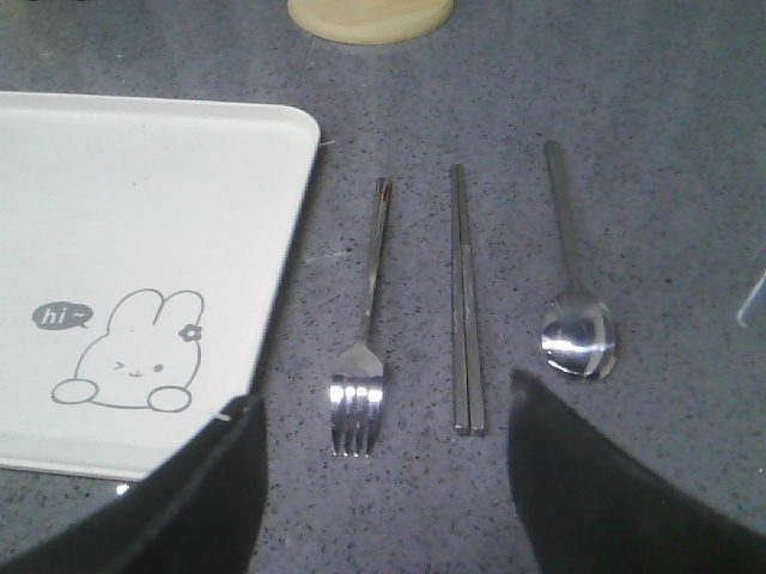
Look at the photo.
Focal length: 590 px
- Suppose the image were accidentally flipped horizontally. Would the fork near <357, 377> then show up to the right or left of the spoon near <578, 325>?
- right
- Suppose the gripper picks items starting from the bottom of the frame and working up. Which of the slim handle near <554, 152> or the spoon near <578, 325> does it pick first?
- the spoon
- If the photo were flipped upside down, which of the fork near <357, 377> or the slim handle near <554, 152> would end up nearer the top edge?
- the fork
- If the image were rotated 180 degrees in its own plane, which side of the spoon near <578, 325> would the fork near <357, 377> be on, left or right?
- right
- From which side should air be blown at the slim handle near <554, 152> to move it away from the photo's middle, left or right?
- left
